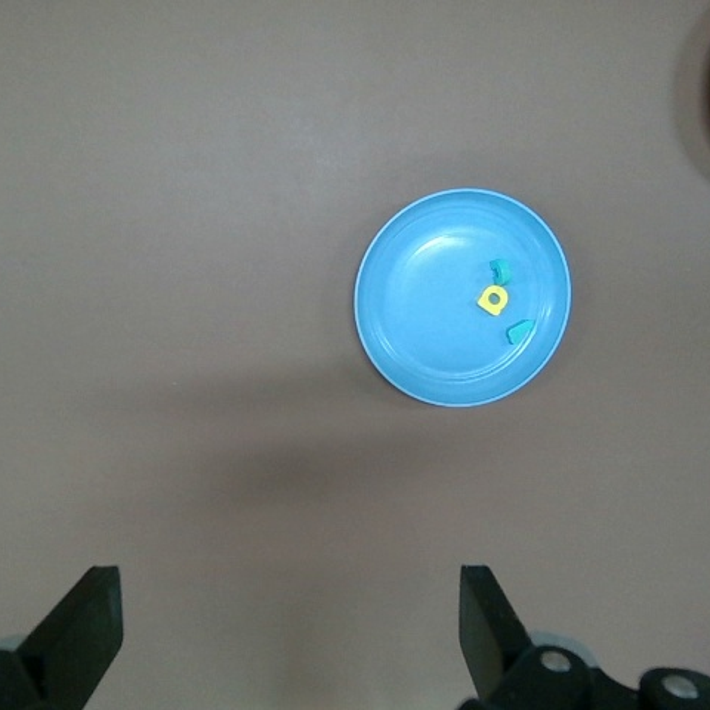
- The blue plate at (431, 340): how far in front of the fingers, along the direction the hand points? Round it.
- Approx. 38 centimetres.
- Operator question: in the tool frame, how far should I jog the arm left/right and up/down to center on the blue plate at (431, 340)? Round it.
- Right 11 centimetres, up 5 centimetres.
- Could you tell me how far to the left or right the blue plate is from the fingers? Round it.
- Right 11 centimetres.
